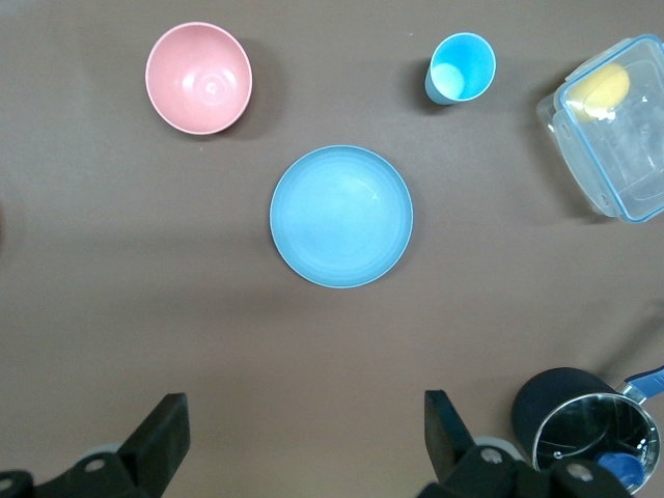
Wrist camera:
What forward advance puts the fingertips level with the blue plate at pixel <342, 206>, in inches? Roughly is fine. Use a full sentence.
To be level with the blue plate at pixel <342, 206>, the gripper must still advance 17 in.
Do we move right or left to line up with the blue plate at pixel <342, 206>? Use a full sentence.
Compared with the jaws, the blue plate at pixel <342, 206> is off to the right.
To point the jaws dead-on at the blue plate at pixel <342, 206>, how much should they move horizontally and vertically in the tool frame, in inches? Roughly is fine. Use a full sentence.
To center the blue plate at pixel <342, 206> on the tool axis, the gripper moves 1 in right and 3 in up.
